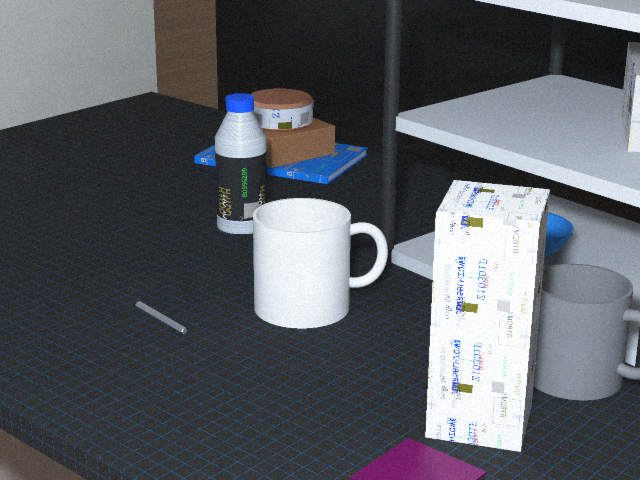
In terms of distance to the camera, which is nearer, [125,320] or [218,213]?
[125,320]

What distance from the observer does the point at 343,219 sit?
110.6 cm

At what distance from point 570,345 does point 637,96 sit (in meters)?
0.24

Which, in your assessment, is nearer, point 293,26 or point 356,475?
point 356,475

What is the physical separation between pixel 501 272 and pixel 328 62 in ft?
3.28

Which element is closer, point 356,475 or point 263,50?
point 356,475

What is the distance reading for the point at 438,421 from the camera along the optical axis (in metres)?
0.90

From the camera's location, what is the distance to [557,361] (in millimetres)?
958

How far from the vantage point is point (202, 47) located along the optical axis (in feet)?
18.24

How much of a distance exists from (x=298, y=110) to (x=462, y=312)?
2.165 feet

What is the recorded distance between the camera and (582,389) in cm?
96.1

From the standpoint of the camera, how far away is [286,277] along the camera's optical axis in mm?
1065

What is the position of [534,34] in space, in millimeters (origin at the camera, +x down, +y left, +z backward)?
(-265, -277, -1543)

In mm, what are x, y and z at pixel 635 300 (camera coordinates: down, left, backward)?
(56, -293, -1109)

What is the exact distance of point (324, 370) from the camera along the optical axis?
1008 millimetres

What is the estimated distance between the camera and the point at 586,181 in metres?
1.01

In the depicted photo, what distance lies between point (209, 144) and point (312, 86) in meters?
0.29

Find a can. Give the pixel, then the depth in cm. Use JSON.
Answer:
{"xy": [283, 109], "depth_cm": 146.6}

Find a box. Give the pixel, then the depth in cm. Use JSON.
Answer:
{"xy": [485, 313], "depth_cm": 85.8}
